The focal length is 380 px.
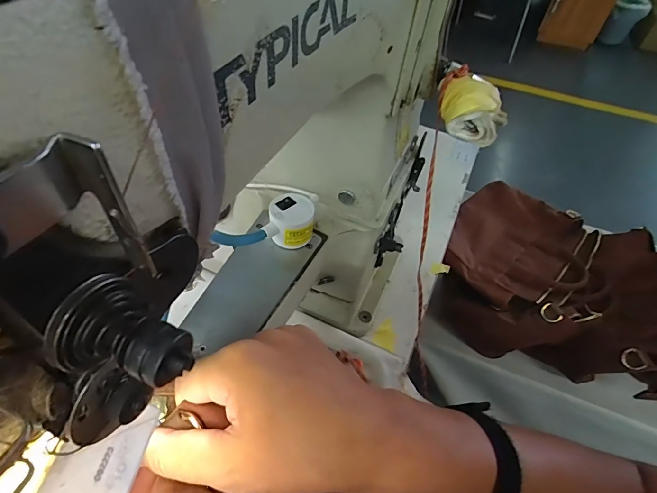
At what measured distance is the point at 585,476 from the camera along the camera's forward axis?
0.828 feet

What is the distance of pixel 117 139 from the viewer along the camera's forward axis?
82mm

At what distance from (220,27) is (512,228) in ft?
2.55

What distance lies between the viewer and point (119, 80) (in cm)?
7.8

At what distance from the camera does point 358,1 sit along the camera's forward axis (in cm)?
17.7

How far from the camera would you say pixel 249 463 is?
0.18 meters

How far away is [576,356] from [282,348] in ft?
1.86

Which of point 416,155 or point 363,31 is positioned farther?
point 416,155

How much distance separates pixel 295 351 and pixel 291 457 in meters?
0.05

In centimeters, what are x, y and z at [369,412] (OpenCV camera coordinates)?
(2.1, 8.4, 19.3)

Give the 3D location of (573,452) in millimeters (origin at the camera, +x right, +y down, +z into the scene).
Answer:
(178, 149, 275)

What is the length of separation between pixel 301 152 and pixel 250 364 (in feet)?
0.66

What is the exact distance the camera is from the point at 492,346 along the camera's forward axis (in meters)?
0.64

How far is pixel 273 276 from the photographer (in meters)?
0.30

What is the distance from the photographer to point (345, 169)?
317 millimetres

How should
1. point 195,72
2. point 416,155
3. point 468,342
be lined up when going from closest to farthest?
point 195,72 → point 416,155 → point 468,342

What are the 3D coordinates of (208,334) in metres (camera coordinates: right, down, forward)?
(-0.083, 0.061, 0.262)

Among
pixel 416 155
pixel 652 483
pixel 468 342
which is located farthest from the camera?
pixel 468 342

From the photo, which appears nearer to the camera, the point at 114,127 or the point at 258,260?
the point at 114,127

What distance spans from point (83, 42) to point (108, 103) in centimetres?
1.1

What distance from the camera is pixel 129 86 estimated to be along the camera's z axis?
8.0cm

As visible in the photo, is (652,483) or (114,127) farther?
(652,483)

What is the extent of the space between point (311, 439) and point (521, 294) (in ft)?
1.90
